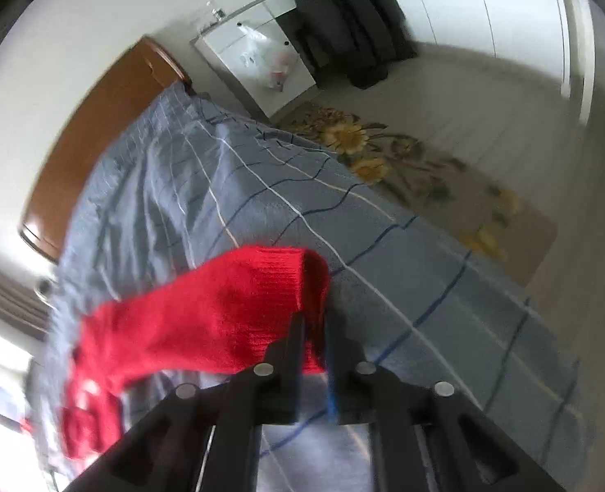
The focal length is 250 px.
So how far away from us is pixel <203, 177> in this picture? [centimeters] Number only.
31
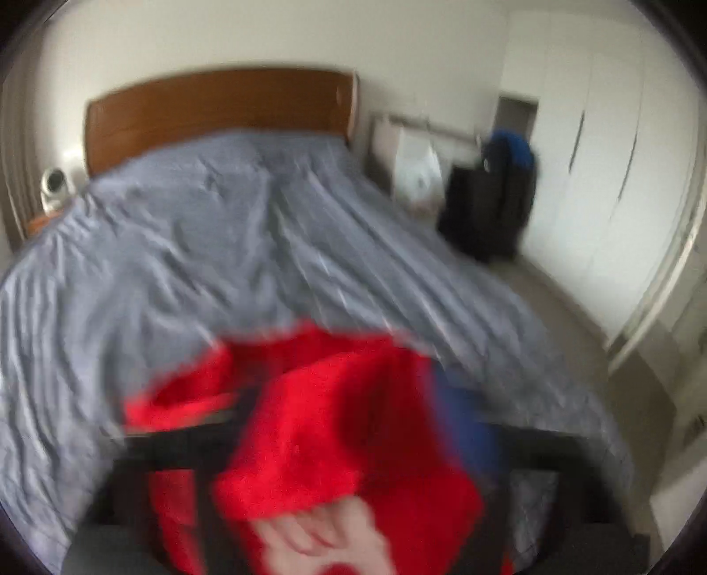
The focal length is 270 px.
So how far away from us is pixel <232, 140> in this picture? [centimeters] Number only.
103
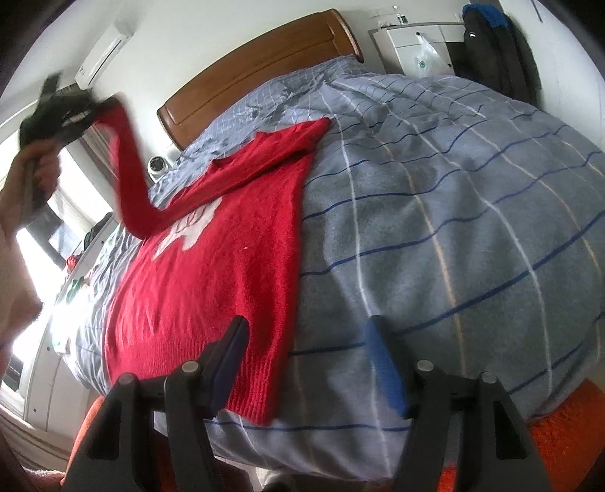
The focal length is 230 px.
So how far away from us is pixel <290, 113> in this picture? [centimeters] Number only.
55
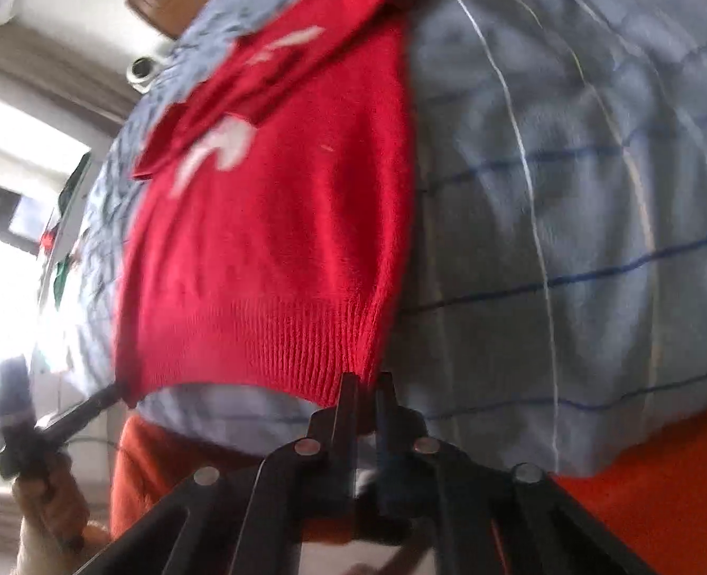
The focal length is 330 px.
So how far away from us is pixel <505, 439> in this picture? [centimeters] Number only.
12
